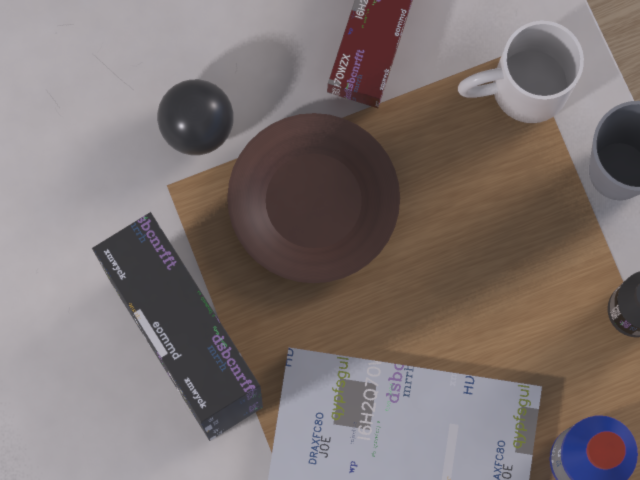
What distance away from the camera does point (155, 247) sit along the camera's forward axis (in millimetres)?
1745

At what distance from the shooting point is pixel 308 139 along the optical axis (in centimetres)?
195.6

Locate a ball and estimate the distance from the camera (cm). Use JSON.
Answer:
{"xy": [195, 117], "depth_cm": 190.2}

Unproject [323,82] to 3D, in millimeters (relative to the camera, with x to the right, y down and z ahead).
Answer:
(3, -140, 1976)

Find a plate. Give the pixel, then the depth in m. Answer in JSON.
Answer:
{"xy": [313, 198], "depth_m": 1.954}

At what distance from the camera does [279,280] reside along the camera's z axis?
194.6 cm

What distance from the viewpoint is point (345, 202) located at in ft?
6.411

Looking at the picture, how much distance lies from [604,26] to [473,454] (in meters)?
1.138

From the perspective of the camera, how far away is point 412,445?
1910 mm

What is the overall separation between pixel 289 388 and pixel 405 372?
101 millimetres

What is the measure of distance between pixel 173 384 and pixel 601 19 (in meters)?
1.183

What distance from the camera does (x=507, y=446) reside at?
1911mm

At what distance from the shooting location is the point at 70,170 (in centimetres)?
196.0

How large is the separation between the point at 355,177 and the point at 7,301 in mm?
324

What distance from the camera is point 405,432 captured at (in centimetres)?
191.2

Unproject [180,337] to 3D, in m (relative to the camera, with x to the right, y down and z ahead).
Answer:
(-0.109, 0.076, 1.734)
